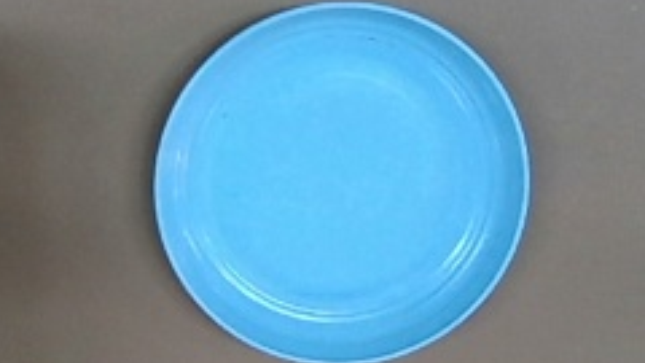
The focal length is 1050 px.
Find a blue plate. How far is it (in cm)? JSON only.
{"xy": [339, 186], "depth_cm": 56.7}
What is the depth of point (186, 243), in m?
0.564
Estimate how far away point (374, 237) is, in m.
0.571
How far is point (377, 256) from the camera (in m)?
0.573
